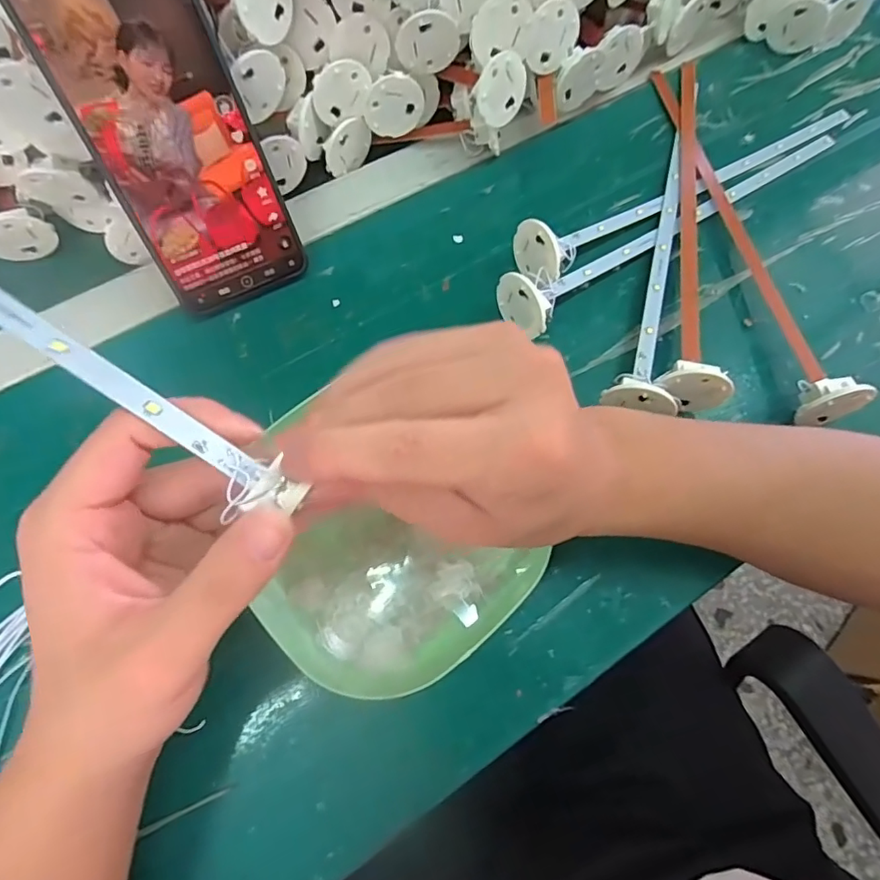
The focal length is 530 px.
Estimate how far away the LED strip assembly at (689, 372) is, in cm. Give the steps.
Edges: (656, 73), (698, 413)
True span: about 21.7 cm
Span in pixels = sqrt((698 - 656)^2 + (413 - 73)^2) = 343 px
Distance = focal length * true span / span in pixels = 530 * 21.7 / 343 = 33.5 cm
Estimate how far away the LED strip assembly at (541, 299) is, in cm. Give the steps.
Edges: (523, 329), (826, 133)
True span: about 22.7 cm
Span in pixels = sqrt((826 - 523)^2 + (329 - 133)^2) = 361 px
Distance = focal length * true span / span in pixels = 530 * 22.7 / 361 = 33.3 cm
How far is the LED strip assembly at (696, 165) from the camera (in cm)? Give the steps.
Edges: (653, 73), (843, 416)
True span: about 25.0 cm
Span in pixels = sqrt((843 - 653)^2 + (416 - 73)^2) = 392 px
Distance = focal length * true span / span in pixels = 530 * 25.0 / 392 = 33.8 cm
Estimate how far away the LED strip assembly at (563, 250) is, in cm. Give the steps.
Edges: (531, 280), (841, 110)
True span: about 23.1 cm
Span in pixels = sqrt((841 - 531)^2 + (280 - 110)^2) = 354 px
Distance = focal length * true span / span in pixels = 530 * 23.1 / 354 = 34.6 cm
